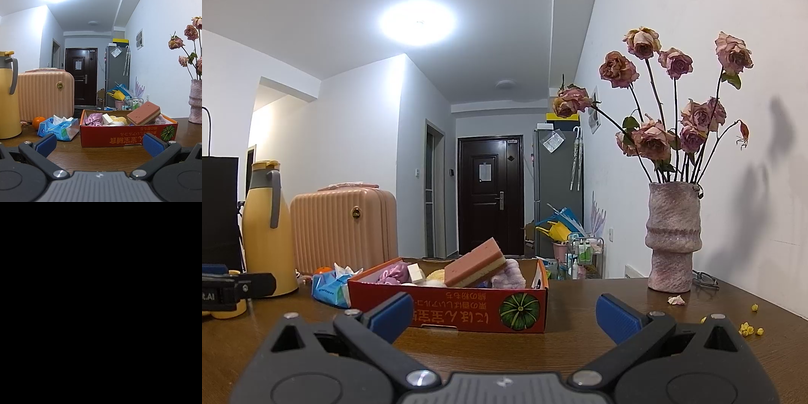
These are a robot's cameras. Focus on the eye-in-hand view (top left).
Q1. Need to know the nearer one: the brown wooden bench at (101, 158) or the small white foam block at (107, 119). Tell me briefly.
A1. It looks like the brown wooden bench is nearer.

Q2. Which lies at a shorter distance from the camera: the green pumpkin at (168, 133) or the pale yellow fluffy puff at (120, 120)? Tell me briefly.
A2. The green pumpkin, by the look of it.

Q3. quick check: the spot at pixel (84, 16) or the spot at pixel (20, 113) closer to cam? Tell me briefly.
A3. Pretty sure it's the spot at pixel (20, 113).

